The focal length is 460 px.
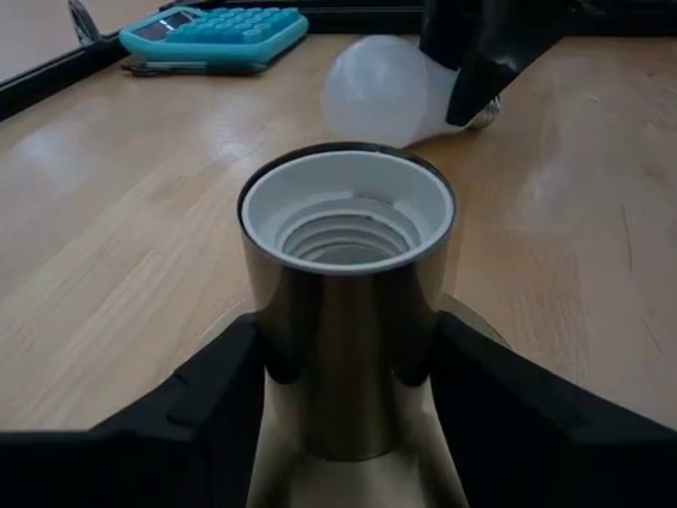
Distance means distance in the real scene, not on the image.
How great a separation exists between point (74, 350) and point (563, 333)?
0.570ft

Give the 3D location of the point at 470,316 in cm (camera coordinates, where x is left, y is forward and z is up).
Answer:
(-4.7, 16.6, -2.2)

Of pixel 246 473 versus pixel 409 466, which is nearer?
pixel 246 473

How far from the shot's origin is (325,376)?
0.312ft

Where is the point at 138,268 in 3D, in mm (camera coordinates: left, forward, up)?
(88, 195, -6)

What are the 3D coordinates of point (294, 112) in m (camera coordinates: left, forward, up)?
(0.031, 0.316, 0.098)

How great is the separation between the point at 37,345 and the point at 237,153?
0.508 ft

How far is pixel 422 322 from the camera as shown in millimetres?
93

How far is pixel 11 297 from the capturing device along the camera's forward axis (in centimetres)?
18.4

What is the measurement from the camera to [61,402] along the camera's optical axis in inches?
5.68

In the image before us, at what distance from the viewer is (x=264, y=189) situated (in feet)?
0.313

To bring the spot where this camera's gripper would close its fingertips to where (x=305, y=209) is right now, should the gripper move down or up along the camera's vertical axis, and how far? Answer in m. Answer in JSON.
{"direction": "up", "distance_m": 0.030}

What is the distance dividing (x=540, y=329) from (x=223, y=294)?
117 millimetres

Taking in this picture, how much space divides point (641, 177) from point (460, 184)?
3.33 inches

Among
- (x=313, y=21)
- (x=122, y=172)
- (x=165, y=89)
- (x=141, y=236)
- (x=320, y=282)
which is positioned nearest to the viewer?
(x=320, y=282)

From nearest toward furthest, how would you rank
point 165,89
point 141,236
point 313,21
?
point 141,236, point 165,89, point 313,21

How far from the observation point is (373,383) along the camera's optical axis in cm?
9.7

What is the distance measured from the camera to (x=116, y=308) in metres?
0.176

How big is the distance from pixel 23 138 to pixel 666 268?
38.2 cm

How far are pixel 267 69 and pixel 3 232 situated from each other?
0.818 ft

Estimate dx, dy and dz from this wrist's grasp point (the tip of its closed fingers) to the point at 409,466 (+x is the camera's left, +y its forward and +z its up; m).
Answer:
(-0.017, 0.013, -0.037)

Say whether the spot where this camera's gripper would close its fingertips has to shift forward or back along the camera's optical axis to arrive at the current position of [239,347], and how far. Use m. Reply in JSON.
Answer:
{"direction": "back", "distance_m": 0.026}

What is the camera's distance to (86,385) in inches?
5.88

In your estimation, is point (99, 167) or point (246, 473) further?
point (99, 167)

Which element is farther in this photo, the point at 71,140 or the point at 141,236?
the point at 71,140

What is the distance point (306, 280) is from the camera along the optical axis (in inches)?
3.16

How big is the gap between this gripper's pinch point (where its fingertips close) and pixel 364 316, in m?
0.027
